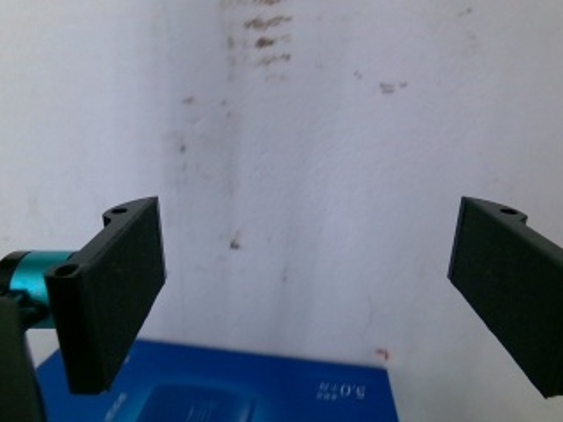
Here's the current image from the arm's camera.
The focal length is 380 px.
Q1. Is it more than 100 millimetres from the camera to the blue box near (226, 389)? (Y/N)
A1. Y

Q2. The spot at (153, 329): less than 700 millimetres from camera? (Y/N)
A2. Y

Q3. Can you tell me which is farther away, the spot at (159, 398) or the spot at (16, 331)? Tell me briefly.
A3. The spot at (159, 398), I'd say.

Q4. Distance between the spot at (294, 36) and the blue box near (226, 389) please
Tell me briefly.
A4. It's about 232 millimetres.

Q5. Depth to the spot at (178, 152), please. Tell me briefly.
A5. The camera is 259 millimetres from the spot at (178, 152).

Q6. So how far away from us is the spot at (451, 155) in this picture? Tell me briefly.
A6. It's 243 millimetres away.

